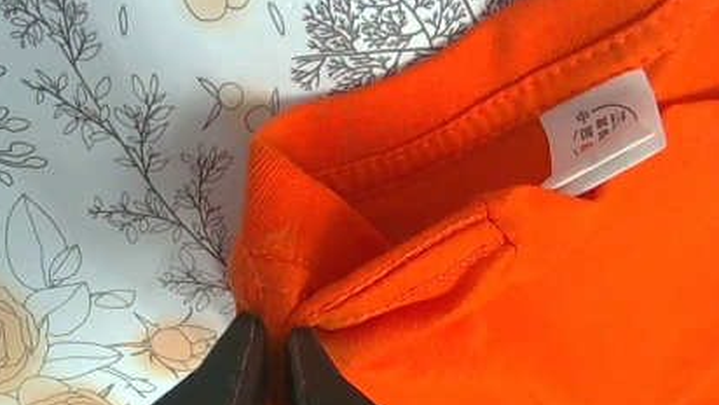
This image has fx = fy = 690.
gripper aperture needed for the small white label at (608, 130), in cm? approx. 2.5 centimeters
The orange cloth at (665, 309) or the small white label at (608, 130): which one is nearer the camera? the small white label
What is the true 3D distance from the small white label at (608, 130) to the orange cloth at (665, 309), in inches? approx. 2.8 inches
